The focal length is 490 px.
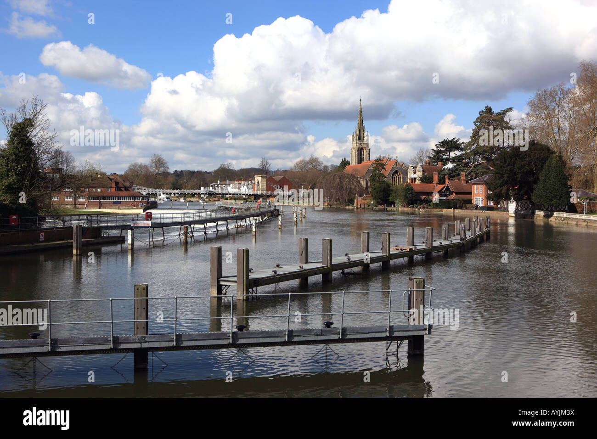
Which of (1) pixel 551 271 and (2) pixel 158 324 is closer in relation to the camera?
(2) pixel 158 324

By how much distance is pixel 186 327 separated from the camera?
14.9m

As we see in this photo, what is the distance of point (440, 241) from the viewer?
3328 cm

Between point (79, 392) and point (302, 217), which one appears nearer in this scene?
point (79, 392)

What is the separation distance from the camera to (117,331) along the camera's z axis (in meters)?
14.2

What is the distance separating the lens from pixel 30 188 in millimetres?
36094

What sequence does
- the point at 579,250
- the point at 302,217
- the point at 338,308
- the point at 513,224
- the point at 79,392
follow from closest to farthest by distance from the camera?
the point at 79,392
the point at 338,308
the point at 579,250
the point at 513,224
the point at 302,217

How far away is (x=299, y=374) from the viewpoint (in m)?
11.7

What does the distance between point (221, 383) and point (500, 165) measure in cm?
6698

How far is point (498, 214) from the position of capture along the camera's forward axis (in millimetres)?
77500

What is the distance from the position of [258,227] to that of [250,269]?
40.7 meters

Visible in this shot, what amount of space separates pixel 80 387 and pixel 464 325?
11332 millimetres

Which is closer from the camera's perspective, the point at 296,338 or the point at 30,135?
the point at 296,338

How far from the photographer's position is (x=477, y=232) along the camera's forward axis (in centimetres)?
4209

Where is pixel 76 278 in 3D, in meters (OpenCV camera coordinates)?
(-10.56, 2.81, 23.31)

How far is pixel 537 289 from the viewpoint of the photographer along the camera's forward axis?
21906 millimetres

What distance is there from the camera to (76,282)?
73.5 feet

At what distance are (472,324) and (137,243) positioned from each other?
101 feet

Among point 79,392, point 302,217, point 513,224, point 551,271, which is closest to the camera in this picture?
point 79,392

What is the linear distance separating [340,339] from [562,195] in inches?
2343

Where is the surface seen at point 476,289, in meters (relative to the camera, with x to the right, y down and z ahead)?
(7.88, 3.07, 21.64)

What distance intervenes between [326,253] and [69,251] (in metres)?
20.2

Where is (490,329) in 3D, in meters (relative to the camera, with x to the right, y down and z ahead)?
(6.05, 3.45, 15.43)
